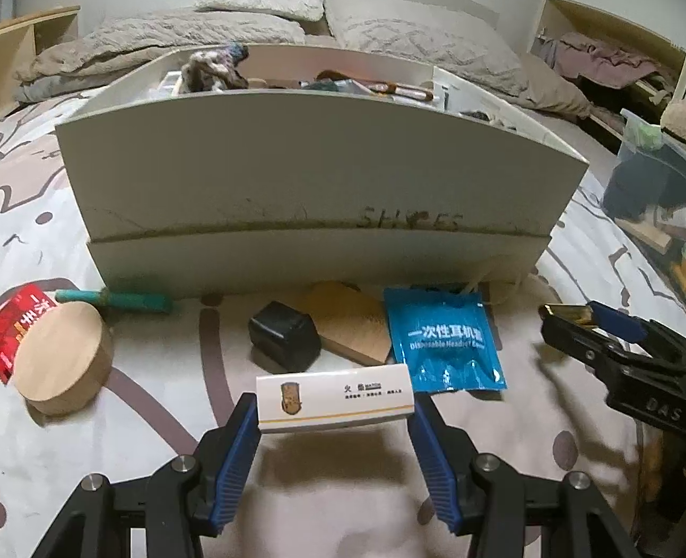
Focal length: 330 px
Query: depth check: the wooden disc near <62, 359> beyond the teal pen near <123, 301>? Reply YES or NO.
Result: NO
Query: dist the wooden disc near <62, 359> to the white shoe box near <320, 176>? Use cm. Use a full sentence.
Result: The segment joining the wooden disc near <62, 359> and the white shoe box near <320, 176> has a length of 15.7 cm.
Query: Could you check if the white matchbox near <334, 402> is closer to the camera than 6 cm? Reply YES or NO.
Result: NO
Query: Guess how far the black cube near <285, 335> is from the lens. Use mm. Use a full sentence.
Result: The estimated depth of the black cube near <285, 335> from the camera is 145 mm.
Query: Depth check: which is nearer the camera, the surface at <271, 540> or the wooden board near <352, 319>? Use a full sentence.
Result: Of the wooden board near <352, 319> and the surface at <271, 540>, the one nearer the lens is the surface at <271, 540>.
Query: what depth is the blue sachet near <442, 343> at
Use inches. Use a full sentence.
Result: Measured from the camera, the blue sachet near <442, 343> is 6.4 in away.
